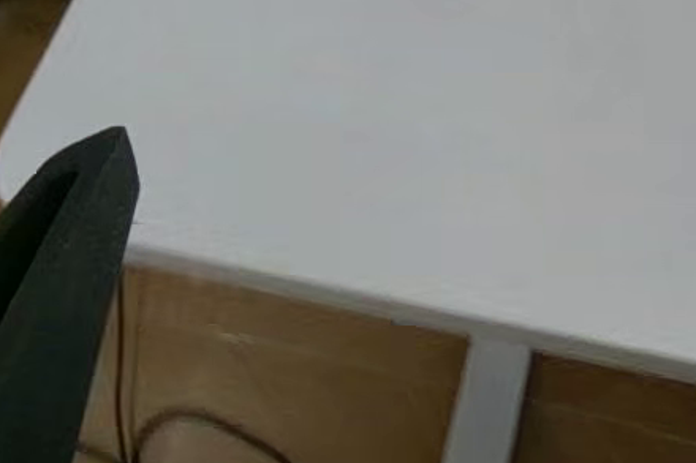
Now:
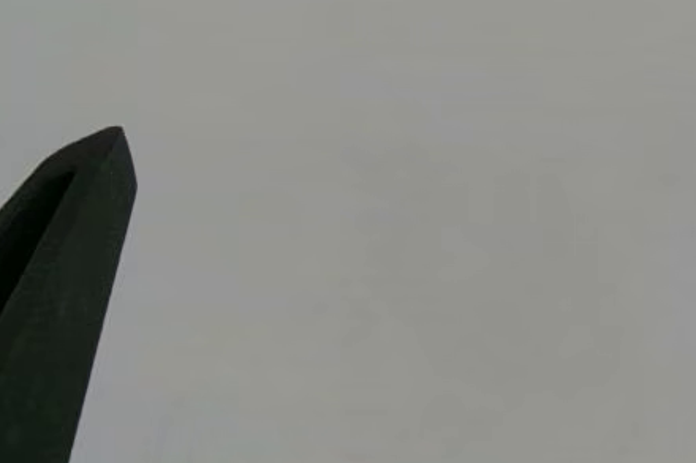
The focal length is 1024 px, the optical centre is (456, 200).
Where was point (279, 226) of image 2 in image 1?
out of view
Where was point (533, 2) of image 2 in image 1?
out of view
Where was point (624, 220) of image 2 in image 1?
out of view
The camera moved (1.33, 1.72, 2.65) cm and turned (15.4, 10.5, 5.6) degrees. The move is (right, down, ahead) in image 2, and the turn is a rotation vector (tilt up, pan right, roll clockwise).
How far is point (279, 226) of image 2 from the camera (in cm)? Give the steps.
In image 1: out of view, so can't triangulate
Depth by eye ≈ 36.8 cm
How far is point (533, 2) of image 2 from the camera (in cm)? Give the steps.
In image 1: out of view, so can't triangulate
Depth by eye ≈ 46.9 cm
